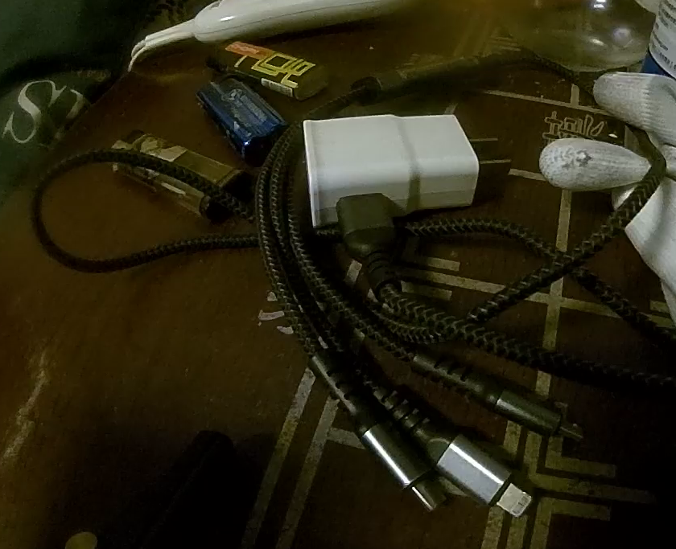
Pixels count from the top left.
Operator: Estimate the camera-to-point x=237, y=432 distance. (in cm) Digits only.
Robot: 12.3
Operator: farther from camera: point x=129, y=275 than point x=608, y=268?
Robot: Yes
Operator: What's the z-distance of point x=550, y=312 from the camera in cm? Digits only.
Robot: 12.8
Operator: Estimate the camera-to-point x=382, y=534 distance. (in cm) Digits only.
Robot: 10.1
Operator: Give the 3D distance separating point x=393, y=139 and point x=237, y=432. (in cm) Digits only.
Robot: 9.6
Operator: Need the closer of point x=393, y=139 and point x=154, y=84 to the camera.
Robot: point x=393, y=139
